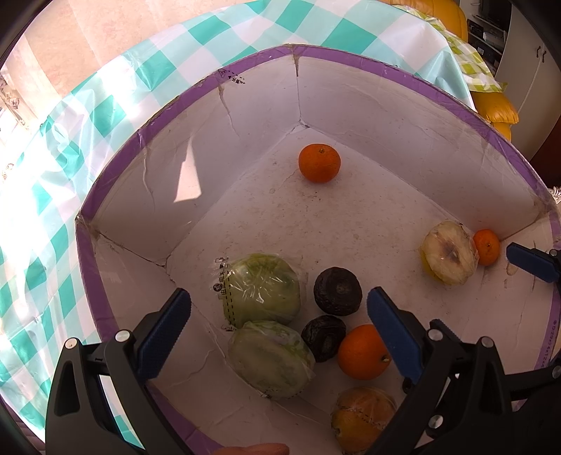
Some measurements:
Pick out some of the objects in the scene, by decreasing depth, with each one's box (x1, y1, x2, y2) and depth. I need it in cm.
orange fruit: [298, 144, 341, 183]; 19.1 cm
white box: [77, 46, 561, 455]; 19.1 cm
black round fruit: [314, 267, 362, 316]; 15.0 cm
wrapped green cabbage: [222, 253, 300, 329]; 14.1 cm
black round fruit: [302, 315, 346, 363]; 13.9 cm
orange fruit: [337, 324, 391, 380]; 12.1 cm
wrapped green cabbage: [229, 321, 315, 399]; 10.9 cm

